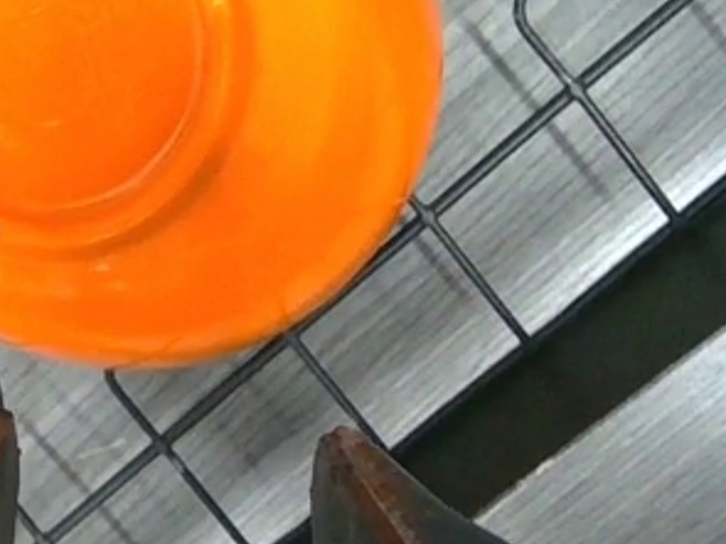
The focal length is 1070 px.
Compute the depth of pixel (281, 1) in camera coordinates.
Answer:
146 millimetres
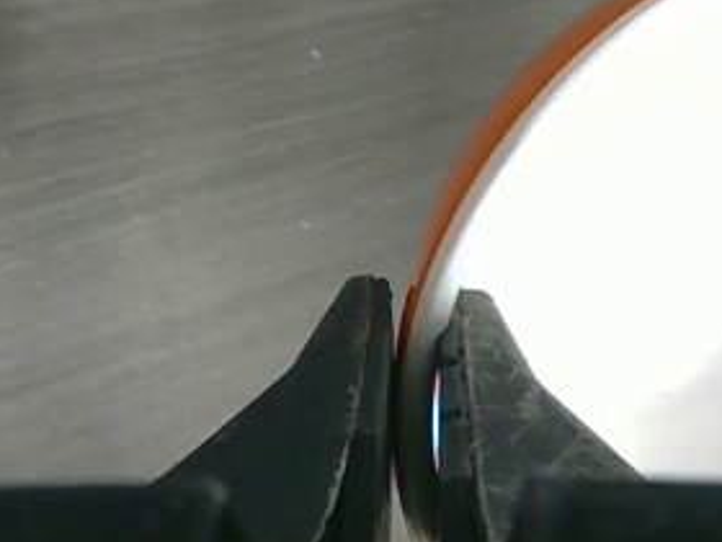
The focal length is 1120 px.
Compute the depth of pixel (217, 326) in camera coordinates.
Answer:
336 millimetres
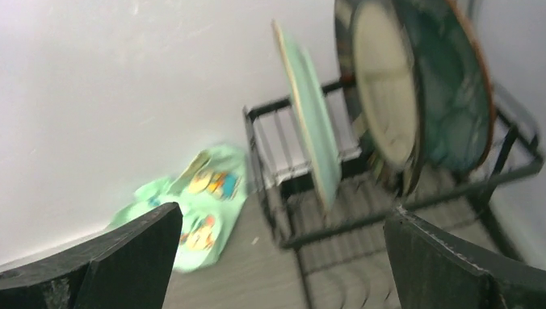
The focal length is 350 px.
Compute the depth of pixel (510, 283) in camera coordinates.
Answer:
65 millimetres
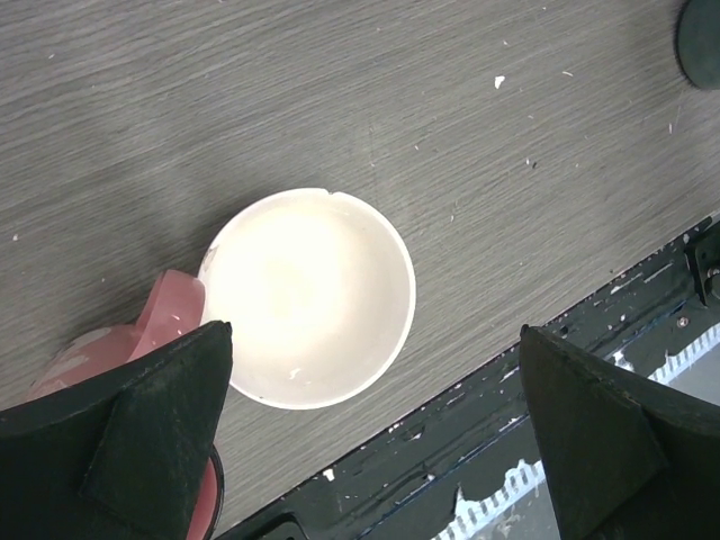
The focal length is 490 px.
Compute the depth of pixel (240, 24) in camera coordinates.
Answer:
281 millimetres
